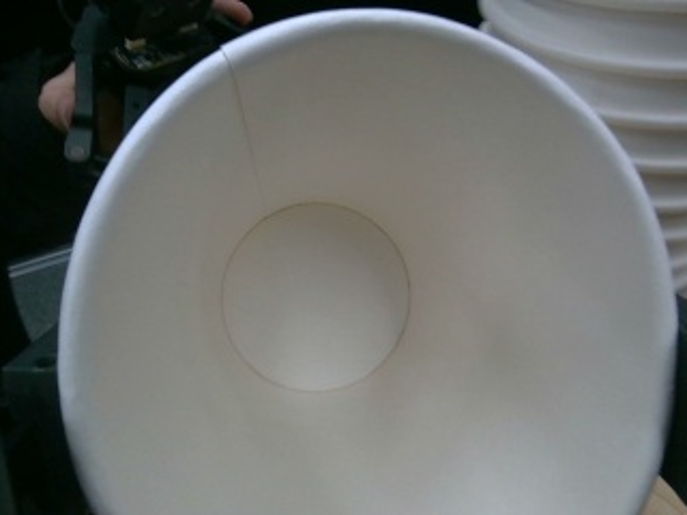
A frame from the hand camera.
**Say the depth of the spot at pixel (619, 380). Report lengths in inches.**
About 2.8 inches.

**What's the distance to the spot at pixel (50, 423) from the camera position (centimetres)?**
About 5.8 centimetres.

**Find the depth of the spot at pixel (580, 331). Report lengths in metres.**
About 0.077 metres.

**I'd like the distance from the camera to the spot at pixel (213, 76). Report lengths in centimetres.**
About 6.0 centimetres.

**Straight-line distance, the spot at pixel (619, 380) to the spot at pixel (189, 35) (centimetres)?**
About 22.7 centimetres.

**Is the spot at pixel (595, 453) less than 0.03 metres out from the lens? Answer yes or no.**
No.

